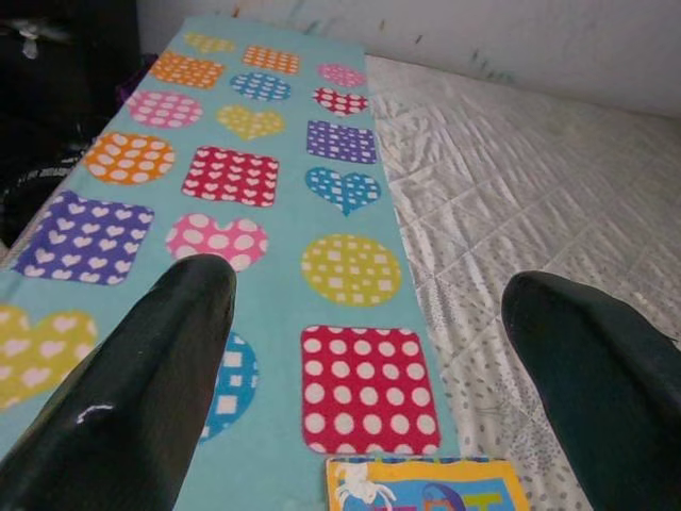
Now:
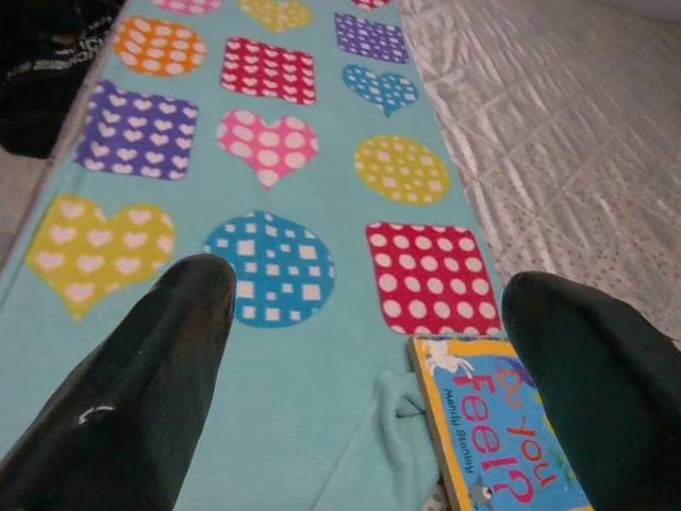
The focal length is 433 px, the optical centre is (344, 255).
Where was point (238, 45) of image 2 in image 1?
[207, 153]
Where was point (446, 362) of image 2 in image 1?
[362, 490]
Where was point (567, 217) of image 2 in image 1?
hidden
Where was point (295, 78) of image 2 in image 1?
[257, 181]
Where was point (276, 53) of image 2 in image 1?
[243, 159]
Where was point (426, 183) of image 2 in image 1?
[375, 283]
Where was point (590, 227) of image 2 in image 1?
hidden
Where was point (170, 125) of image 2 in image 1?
[122, 230]
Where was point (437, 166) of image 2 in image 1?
[391, 264]
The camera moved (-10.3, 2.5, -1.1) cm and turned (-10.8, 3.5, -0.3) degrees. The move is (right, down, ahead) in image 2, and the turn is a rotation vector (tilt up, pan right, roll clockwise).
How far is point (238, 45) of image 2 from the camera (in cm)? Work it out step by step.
Same point in image 1: (207, 153)
Lens distortion: small
Without the rotation = (207, 153) rotated by (10.8, -3.5, 0.3) degrees = (168, 57)
Disparity in x = 168 − 238 = -70 px
Pixels from centre = 168 − 344 = -176 px
Depth = (focal length × move right − pixels from centre × move ahead) / disparity = (433 × (-10.3) − (-176) × (-1.1)) / (-70) = (-4459.9 − 193.6) / (-70) = -4653.5 / (-70) = 66.5 cm
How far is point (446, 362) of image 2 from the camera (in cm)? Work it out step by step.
Same point in image 1: (362, 490)
Lens distortion: small
Without the rotation = (362, 490) rotated by (10.8, -3.5, 0.3) degrees = (334, 393)
Disparity in x = 334 − 446 = -112 px
Pixels from centre = 334 − 344 = -10 px
Depth = (focal length × move right − pixels from centre × move ahead) / disparity = (433 × (-10.3) − (-10) × (-1.1)) / (-112) = (-4459.9 − 11) / (-112) = -4470.9 / (-112) = 39.9 cm
